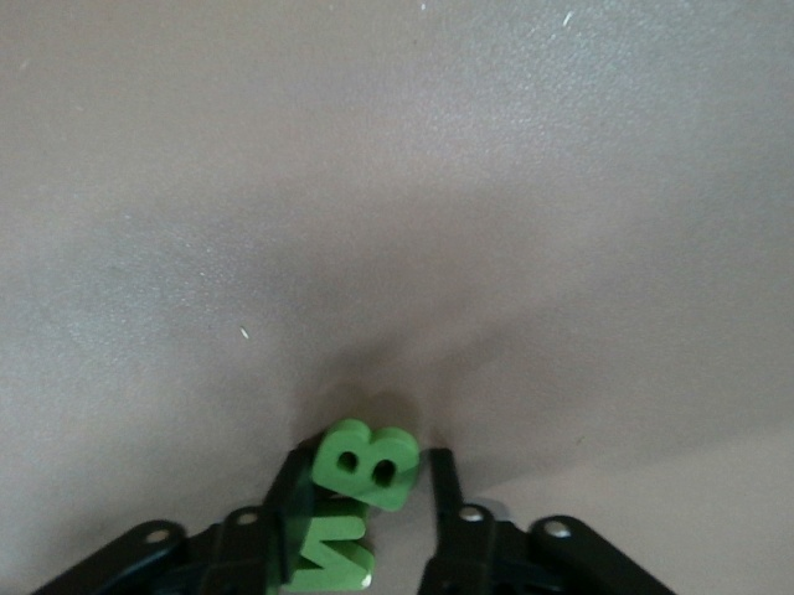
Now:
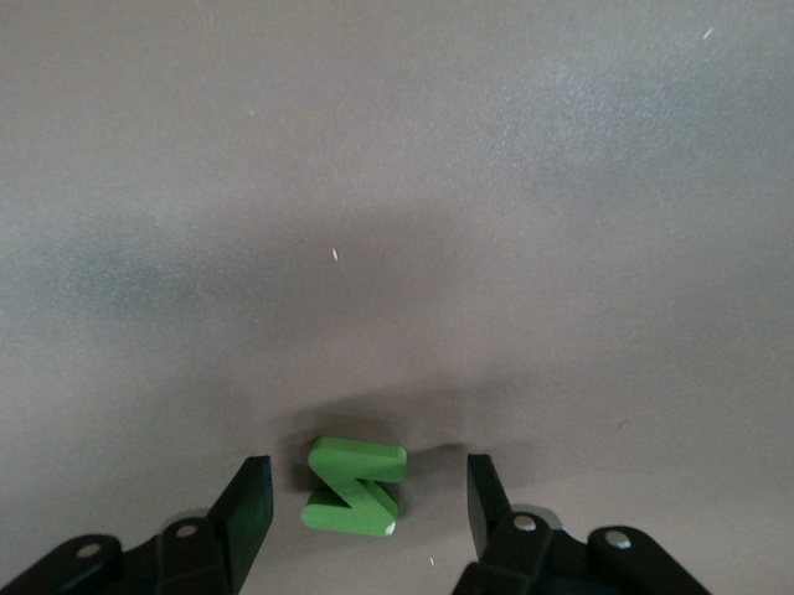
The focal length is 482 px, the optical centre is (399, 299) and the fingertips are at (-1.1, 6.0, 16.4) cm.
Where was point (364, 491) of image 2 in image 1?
[333, 551]
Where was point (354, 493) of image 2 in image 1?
[323, 555]
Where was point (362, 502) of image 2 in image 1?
[333, 562]
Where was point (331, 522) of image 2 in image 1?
[308, 584]
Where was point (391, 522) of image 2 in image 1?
[366, 575]
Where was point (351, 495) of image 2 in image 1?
[321, 557]
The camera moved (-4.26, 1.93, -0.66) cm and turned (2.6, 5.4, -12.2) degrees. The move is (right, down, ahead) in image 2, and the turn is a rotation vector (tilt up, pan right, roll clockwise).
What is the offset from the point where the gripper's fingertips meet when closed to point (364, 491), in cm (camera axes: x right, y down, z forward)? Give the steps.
In image 1: (333, 551)
Lens distortion: small
With the camera's turn undone = (333, 551) rotated by (-2.6, -5.4, 12.2) degrees = (227, 560)
Shift in x = 227 - 364 = -137 px
Pixels from centre = 227 - 399 = -172 px
Depth = (focal length * move right - pixels from centre * move ahead) / shift = (482 * (-4.26) - (-172) * (-0.66)) / (-137) = (-2053.32 - 113.52) / (-137) = -2166.84 / (-137) = 15.8 cm
Right of the camera = (x - centre x) * depth / focal length = (364 - 399) * 15.8 / 482 = -1.1 cm
Down from the camera = (y - centre y) * depth / focal length = (491 - 299) * 15.8 / 482 = 6.3 cm
Offset = (right, down, depth) - fingertips = (-1.1, 6.3, 15.8) - (-1.1, 6.0, 16.4) = (0.0, 0.3, -0.6) cm
Between the fingers? yes
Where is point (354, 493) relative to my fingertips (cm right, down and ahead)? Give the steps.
In image 1: (323, 555)
Lens distortion: small
With the camera's turn undone = (323, 555) rotated by (-2.6, -5.4, 12.2) degrees = (215, 562)
Shift in x = 215 - 354 = -139 px
Pixels from centre = 215 - 399 = -184 px
Depth = (focal length * move right - pixels from centre * move ahead) / shift = (482 * (-4.26) - (-184) * (-0.66)) / (-139) = (-2053.32 - 121.44) / (-139) = -2174.76 / (-139) = 15.6 cm
Right of the camera = (x - centre x) * depth / focal length = (354 - 399) * 15.6 / 482 = -1.5 cm
Down from the camera = (y - centre y) * depth / focal length = (493 - 299) * 15.6 / 482 = 6.3 cm
Offset = (right, down, depth) - fingertips = (-1.5, 6.3, 15.6) - (-1.1, 6.0, 16.4) = (-0.4, 0.3, -0.8) cm
Between the fingers? yes
